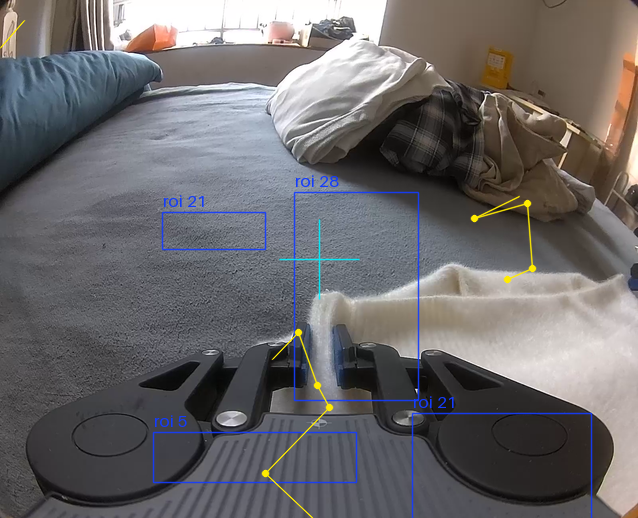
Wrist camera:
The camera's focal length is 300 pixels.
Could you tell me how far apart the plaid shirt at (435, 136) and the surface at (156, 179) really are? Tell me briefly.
roughly 13.5 inches
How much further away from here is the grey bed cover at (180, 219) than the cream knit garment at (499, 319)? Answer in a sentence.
The grey bed cover at (180, 219) is farther by 2.9 inches.
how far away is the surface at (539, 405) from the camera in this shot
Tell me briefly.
About 2.1 inches from the camera.
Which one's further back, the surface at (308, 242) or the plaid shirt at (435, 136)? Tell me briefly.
Looks like the plaid shirt at (435, 136).
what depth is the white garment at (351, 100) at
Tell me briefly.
Approximately 13.4 inches.
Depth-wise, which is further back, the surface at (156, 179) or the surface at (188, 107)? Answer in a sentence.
That's the surface at (188, 107).
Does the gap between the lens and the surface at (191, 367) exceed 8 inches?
No
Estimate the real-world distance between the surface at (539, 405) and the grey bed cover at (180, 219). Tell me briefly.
Around 10.8 inches, point to point.
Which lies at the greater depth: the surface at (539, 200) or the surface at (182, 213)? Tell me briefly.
Farther: the surface at (539, 200)
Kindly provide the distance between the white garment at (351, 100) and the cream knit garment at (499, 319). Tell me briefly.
12.2 inches or so.
